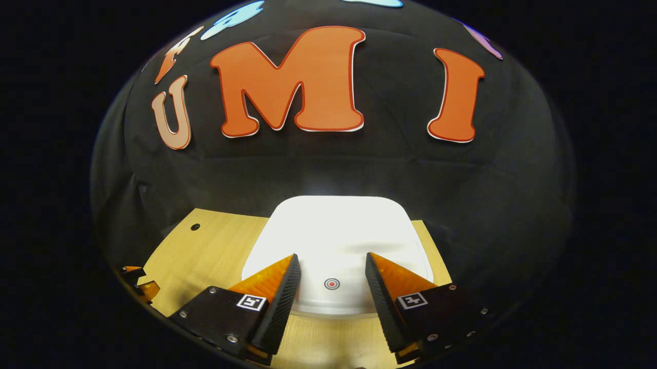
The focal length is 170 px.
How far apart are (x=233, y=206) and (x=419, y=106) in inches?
28.40

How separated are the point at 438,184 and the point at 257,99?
541mm

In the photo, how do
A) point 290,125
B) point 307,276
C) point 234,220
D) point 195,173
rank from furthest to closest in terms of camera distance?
point 234,220
point 195,173
point 290,125
point 307,276

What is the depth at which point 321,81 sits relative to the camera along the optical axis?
249mm

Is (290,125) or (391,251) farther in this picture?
(290,125)

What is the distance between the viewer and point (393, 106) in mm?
280

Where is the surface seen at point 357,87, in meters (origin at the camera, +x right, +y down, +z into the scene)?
(0.054, -0.223, 0.257)

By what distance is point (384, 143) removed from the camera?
0.346m

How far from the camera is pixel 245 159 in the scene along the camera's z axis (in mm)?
404

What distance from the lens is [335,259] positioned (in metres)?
0.162

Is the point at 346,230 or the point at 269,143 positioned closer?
the point at 346,230

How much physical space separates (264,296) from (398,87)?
0.392m

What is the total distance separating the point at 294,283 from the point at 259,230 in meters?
0.506

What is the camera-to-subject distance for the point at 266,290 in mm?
80

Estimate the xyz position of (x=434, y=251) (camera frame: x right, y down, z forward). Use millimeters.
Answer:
(334, 227, 409)

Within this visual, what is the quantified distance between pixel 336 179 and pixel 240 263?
1.378ft

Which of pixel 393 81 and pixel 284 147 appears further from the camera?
pixel 284 147

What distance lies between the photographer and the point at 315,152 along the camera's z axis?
377 millimetres

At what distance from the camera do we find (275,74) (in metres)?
0.235

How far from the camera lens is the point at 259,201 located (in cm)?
53.9

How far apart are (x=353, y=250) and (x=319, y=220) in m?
0.073

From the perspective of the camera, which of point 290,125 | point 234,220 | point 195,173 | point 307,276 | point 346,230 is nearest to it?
point 307,276

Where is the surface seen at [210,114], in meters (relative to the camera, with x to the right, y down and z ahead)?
(-0.307, -0.218, 0.295)
